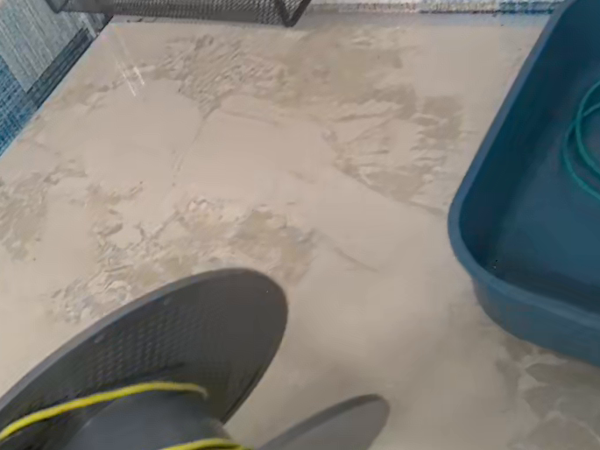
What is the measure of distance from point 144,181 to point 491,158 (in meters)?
0.298

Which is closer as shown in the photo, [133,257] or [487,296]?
[487,296]

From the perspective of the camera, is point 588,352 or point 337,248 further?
point 337,248

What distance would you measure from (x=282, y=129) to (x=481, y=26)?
176 mm

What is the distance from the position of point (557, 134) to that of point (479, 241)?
0.106 m

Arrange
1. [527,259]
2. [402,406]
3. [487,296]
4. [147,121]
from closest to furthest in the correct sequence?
[487,296] < [402,406] < [527,259] < [147,121]

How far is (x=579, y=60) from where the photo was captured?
484 mm

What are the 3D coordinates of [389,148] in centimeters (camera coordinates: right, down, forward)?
(6.1, -5.6, 51.3)

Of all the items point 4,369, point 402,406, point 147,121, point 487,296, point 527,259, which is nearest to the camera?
point 487,296

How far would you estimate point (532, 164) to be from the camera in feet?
1.514

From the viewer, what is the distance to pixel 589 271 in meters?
0.416

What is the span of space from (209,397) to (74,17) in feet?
2.235

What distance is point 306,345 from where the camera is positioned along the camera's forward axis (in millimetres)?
423

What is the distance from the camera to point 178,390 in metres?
0.255

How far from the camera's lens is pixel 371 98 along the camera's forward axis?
1.807 ft

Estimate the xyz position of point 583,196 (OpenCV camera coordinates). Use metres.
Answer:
(0.164, -0.016, 0.447)

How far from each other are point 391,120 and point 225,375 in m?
0.296

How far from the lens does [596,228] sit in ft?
1.418

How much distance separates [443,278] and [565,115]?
139mm

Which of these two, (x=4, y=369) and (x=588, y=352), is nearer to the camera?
(x=588, y=352)

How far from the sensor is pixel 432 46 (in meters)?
0.572

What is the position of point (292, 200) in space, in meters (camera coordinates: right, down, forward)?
(-0.011, -0.018, 0.503)

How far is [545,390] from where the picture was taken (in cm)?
38.0
